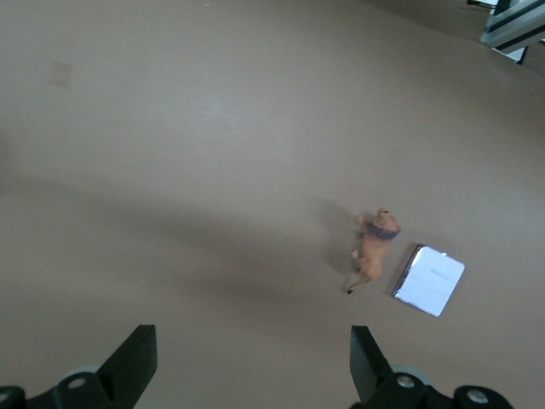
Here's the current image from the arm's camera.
The camera sees the lion statue at (374, 247) at a depth of 416 mm.
The camera sees point (317, 302) at a depth of 465 mm.
The camera sees the phone at (430, 280) at a depth of 467 mm.
The camera sees point (219, 303) at a depth of 447 mm.
The camera sees point (327, 175) at a depth of 444 mm.
The camera sees point (73, 288) at a depth of 420 mm.
The z-distance from the camera to point (91, 233) is 415 mm.
Seen from the camera, of point (266, 125) and point (484, 331) the further one is point (484, 331).
